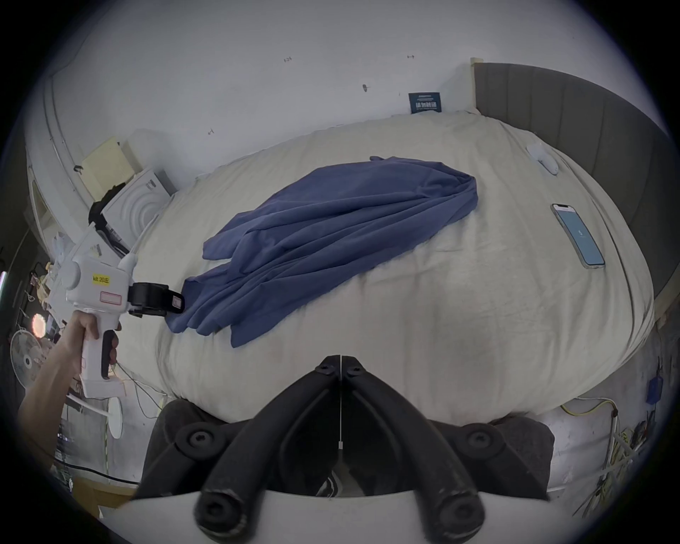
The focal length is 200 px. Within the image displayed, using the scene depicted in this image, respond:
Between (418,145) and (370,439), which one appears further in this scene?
(418,145)

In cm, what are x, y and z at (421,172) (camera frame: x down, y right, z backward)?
(-17.3, 14.1, -30.4)

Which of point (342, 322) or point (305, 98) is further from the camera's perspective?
point (305, 98)

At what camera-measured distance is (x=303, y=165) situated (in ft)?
1.717

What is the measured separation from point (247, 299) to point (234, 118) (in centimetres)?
124.2

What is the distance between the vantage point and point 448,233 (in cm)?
25.1

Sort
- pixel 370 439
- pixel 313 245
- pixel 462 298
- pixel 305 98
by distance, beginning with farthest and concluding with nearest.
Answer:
pixel 305 98 → pixel 313 245 → pixel 462 298 → pixel 370 439

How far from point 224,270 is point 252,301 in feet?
0.356

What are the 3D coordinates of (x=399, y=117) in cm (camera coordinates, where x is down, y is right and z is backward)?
(-70.3, 27.0, -71.2)

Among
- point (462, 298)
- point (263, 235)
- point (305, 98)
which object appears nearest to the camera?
point (462, 298)

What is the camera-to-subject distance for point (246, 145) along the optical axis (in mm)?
1006

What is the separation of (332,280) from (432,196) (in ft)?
0.686

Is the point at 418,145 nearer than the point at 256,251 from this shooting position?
No

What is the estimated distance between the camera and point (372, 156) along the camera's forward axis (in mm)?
450

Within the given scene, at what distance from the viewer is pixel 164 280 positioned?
39.0cm

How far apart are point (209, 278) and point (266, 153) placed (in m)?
0.758

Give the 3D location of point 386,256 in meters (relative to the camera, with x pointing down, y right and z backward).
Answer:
(-0.020, 0.059, -0.253)

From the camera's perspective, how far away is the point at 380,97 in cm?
77.7

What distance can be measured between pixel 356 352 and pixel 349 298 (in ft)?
0.212

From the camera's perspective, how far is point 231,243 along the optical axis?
0.348m

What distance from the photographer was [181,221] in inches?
23.63

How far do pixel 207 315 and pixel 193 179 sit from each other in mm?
1523

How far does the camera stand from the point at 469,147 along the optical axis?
1.241 feet
